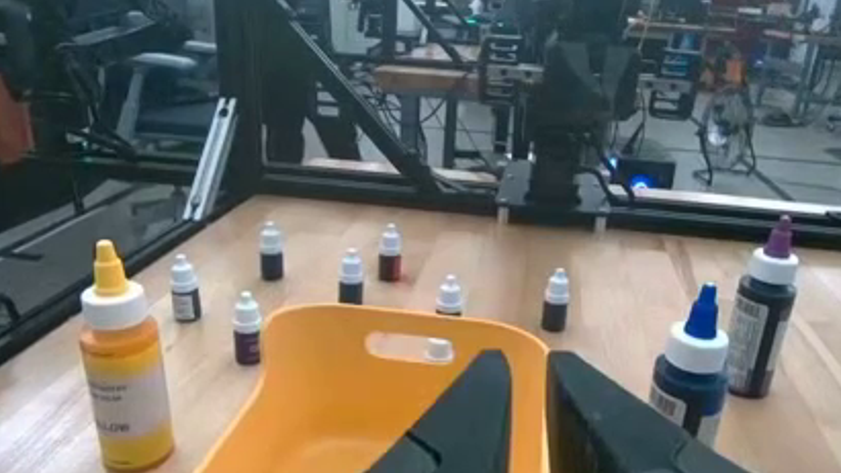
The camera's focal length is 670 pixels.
Viewing this photo the right way up, on which side of the yellow-capped bottle at <121, 334> does the blue bottle at <688, 383> appear: right or left? right
Which way should the blue bottle at <688, 383> slide to reach the nearer side edge of the photo, right or left? right
If the photo were flipped horizontally, which side would the yellow-capped bottle at <121, 334> be on, left or right? right
Pulling the larger purple-tipped bottle at <766, 289> toward the side edge of the photo it's closest to: right or left? right
Suppose the image is rotated 180 degrees. Which of the blue bottle at <688, 383> or the larger purple-tipped bottle at <766, 289> would end up nearer the top edge? the blue bottle
